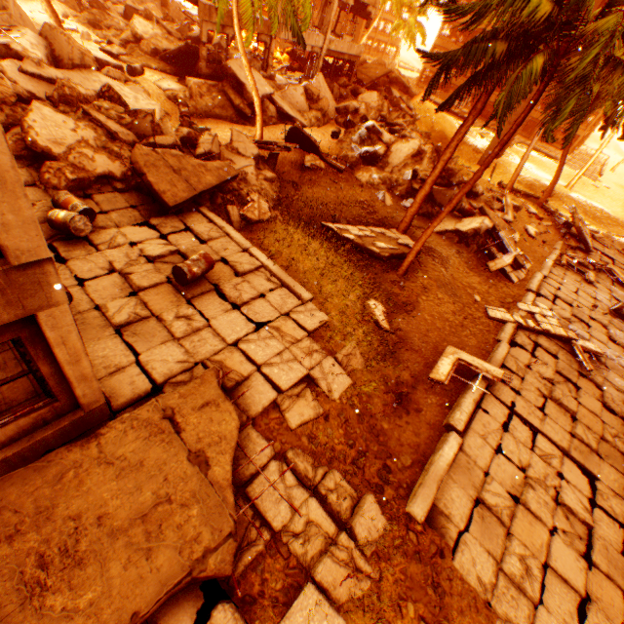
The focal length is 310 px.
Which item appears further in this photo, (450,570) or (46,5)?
(46,5)

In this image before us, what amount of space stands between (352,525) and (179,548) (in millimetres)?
2807

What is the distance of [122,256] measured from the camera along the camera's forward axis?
795cm

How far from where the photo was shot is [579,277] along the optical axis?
17.5 m

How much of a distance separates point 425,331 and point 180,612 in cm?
935

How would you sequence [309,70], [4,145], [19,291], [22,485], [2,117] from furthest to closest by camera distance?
[309,70]
[2,117]
[22,485]
[19,291]
[4,145]

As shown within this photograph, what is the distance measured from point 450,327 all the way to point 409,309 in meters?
1.66

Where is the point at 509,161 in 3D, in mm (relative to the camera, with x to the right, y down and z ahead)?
(22643, -17276, 35781)

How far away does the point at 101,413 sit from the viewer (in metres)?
5.35

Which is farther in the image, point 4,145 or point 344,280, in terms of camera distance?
point 344,280

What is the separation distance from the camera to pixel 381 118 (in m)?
22.4

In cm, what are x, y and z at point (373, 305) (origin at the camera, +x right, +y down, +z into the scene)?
(197, -20, 992)

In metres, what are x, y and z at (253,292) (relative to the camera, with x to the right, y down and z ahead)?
(-1.57, -0.51, 8.31)

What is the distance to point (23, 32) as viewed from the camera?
11.9m

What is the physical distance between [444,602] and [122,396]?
269 inches

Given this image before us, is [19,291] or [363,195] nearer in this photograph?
[19,291]

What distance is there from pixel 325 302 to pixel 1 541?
742cm

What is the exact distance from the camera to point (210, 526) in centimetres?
438

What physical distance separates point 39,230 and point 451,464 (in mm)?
8698

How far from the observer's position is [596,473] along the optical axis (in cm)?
858

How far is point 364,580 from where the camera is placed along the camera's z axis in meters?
4.99

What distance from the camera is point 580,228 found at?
20.0 m

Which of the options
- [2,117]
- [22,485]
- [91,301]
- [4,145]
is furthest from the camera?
[2,117]
